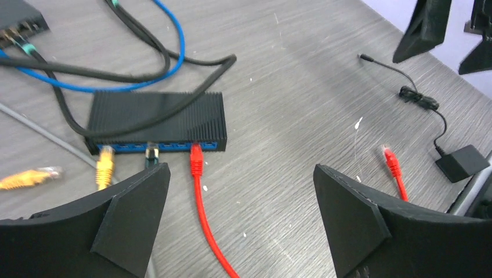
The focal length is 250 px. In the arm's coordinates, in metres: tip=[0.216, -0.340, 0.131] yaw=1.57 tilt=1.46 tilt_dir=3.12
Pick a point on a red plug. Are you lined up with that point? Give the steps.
Red plug: at (391, 160)
Spot straight below the gripper: (219, 224)
Error right in the image ~ 0.210 m
Error up in the image ~ 0.084 m
Image right, in the arm's axes = (cos(yaw), sin(yaw)) = (cos(1.57), sin(1.57)) = (0.001, 1.000)
Image up, in the arm's axes = (-sin(yaw), cos(yaw)) = (-1.000, 0.001)
Move = error right * image right + error up * image up = 0.210 * (0.001, 1.000) + 0.084 * (-1.000, 0.001) = (-0.084, 0.210) m
New position = tip + move = (0.216, -0.340) + (-0.084, 0.210) = (0.132, -0.130) m
Distance to move = sqrt((-0.084)**2 + 0.210**2) = 0.226 m
Lined up (within 0.02 m)? 0.226 >= 0.02, so no
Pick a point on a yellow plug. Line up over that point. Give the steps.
Yellow plug: at (105, 166)
Spot straight below the gripper: (219, 224)
Error right in the image ~ -0.114 m
Error up in the image ~ 0.044 m
Image right, in the arm's axes = (cos(yaw), sin(yaw)) = (cos(1.57), sin(1.57)) = (0.001, 1.000)
Image up, in the arm's axes = (-sin(yaw), cos(yaw)) = (-1.000, 0.001)
Move = error right * image right + error up * image up = -0.114 * (0.001, 1.000) + 0.044 * (-1.000, 0.001) = (-0.044, -0.114) m
New position = tip + move = (0.216, -0.340) + (-0.044, -0.114) = (0.172, -0.454) m
Distance to move = sqrt((-0.044)**2 + (-0.114)**2) = 0.122 m
Lined up to begin with (within 0.02 m)? 0.122 >= 0.02, so no
